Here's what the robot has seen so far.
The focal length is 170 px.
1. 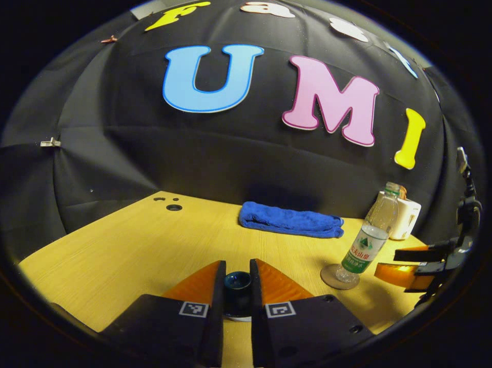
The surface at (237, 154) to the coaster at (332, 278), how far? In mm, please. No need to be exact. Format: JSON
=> {"answer_mm": 463}
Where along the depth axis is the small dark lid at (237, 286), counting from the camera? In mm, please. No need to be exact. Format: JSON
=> {"answer_mm": 103}
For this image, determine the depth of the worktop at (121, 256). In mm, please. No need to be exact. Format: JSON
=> {"answer_mm": 218}
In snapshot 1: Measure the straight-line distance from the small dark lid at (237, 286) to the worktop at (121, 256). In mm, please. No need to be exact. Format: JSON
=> {"answer_mm": 266}
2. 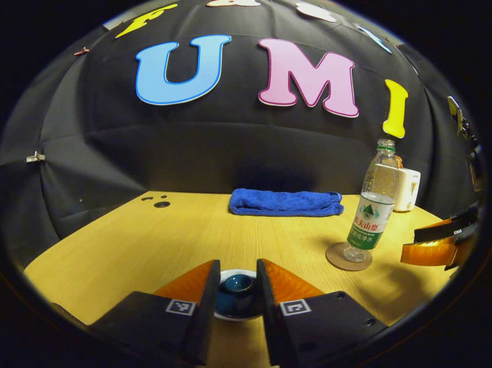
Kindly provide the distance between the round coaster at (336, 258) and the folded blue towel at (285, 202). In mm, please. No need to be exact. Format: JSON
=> {"answer_mm": 263}
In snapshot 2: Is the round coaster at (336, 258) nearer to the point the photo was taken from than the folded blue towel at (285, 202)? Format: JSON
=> {"answer": true}
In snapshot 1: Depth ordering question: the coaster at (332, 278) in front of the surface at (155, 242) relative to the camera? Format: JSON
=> {"answer": true}
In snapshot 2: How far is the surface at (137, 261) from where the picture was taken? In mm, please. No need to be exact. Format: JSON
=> {"answer_mm": 202}
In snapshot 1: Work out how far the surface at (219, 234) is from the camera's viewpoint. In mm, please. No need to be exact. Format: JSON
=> {"answer_mm": 395}
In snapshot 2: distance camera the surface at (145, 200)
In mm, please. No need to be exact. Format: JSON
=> {"answer_mm": 509}
